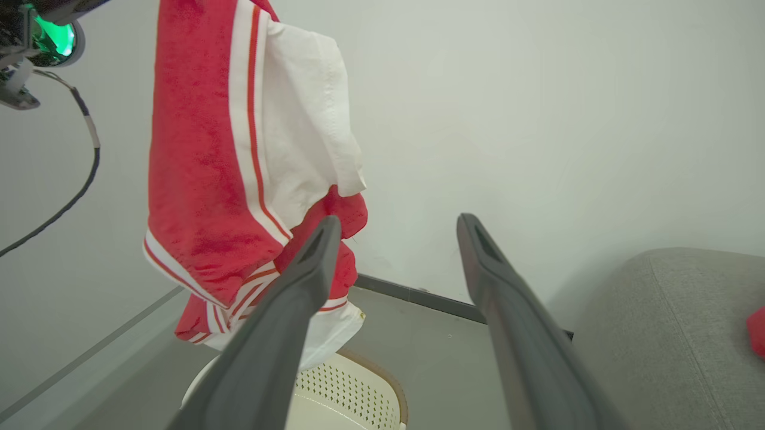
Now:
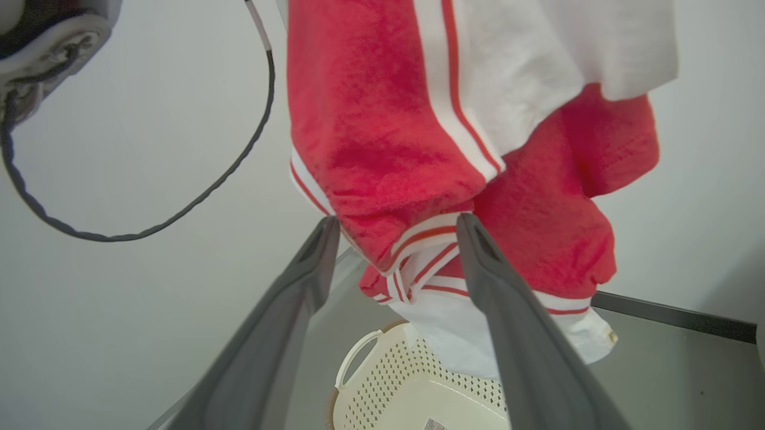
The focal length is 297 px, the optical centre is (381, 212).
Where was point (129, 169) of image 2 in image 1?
out of view
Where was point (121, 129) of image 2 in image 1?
out of view
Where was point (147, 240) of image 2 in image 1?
out of view
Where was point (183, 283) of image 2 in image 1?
out of view
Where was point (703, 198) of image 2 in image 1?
[520, 207]
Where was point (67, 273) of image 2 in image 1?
out of view
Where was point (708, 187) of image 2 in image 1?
[524, 198]
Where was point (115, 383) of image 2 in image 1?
out of view
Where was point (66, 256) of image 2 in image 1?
out of view
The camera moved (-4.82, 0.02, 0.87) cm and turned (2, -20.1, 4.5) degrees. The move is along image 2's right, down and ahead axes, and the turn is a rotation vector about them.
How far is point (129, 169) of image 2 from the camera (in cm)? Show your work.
Same point in image 1: out of view, so can't triangulate
Depth ~ 47.5 cm
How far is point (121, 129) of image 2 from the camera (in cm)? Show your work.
Same point in image 1: out of view, so can't triangulate
Depth ~ 46.0 cm
